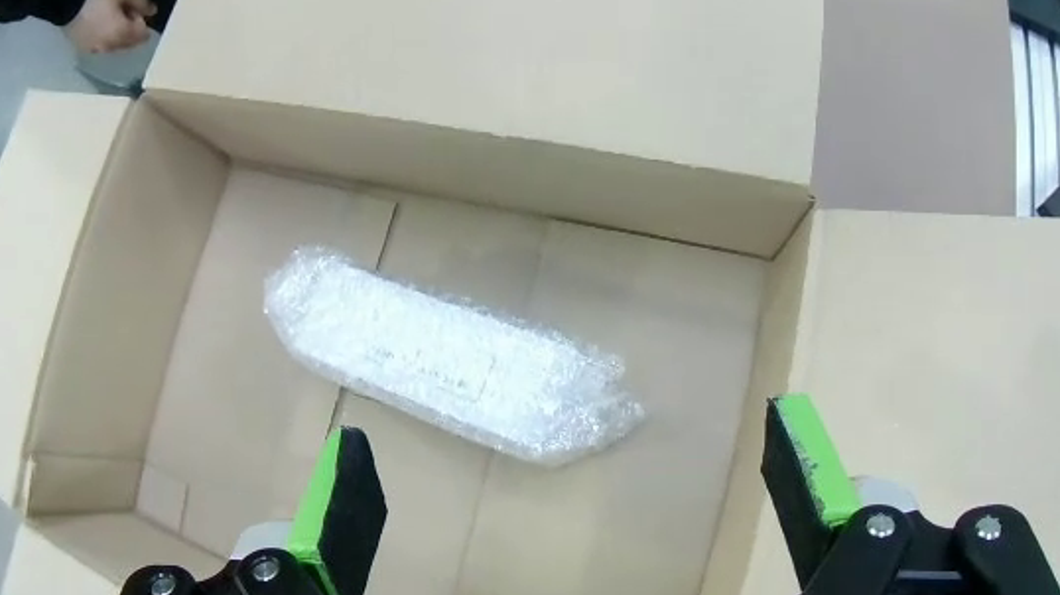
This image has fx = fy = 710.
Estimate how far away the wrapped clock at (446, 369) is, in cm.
31.2
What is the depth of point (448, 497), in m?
0.364
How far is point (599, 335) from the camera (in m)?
0.375
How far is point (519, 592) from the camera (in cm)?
34.3
